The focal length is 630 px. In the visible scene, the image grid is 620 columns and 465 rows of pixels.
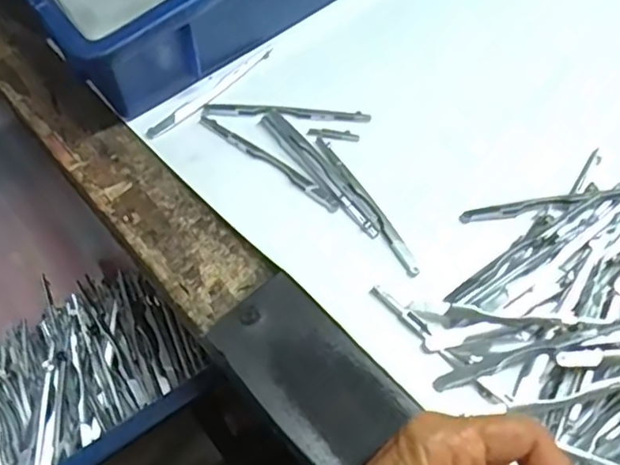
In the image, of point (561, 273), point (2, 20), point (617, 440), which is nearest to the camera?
point (617, 440)

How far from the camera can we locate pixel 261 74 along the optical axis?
1.356 feet

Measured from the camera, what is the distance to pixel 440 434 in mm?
234

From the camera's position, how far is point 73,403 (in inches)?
17.17

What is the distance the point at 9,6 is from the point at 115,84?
0.533 feet

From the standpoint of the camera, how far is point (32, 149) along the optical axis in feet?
1.772

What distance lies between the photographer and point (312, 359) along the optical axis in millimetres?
308

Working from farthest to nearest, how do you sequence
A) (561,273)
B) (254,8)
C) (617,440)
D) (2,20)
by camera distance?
(2,20) > (254,8) > (561,273) > (617,440)

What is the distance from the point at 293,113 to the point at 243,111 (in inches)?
1.25

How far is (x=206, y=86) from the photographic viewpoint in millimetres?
404

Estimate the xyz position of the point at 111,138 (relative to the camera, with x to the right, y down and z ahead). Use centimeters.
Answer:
(-12.2, -5.8, 38.4)

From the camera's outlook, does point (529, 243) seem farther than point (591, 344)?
Yes

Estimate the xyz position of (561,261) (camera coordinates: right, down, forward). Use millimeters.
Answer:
(133, 15, 341)

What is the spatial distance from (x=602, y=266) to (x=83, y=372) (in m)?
0.343

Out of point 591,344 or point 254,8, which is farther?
point 254,8

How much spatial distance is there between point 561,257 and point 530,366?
0.062m

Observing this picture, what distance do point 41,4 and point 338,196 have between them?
0.190 meters

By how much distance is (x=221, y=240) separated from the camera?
353 mm

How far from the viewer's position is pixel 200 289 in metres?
0.339

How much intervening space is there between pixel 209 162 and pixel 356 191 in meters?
0.088

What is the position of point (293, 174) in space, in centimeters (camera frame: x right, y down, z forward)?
(-1.0, -3.4, 37.2)

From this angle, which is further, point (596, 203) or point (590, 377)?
point (596, 203)

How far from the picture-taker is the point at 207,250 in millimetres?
350
